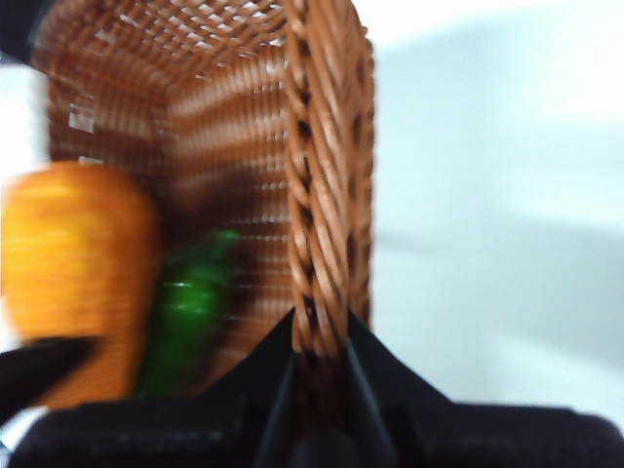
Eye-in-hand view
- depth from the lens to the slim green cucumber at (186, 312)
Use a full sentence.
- As far as I can tell, the slim green cucumber at (186, 312) is 19.6cm from the camera.
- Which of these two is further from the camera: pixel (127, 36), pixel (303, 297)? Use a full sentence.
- Of pixel (127, 36) and pixel (303, 297), the more distant from the viewpoint is pixel (127, 36).
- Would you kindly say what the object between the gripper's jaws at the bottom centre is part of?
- A brown woven basket
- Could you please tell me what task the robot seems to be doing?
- The gripper seems to be grasping or handling the rim of a wicker basket.
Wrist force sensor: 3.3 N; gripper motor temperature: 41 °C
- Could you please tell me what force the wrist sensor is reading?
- The wrist force sensor is reading 3.3 N.
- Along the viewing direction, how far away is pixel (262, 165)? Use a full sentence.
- In camera coordinates, pixel (262, 165) has a depth of 20.4cm.
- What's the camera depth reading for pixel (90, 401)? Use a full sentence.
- In this image, the depth of pixel (90, 401) is roughly 17.5cm.
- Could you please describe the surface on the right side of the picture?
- It is a plain, pale white or light grey surface.
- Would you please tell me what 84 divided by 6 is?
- It is 14
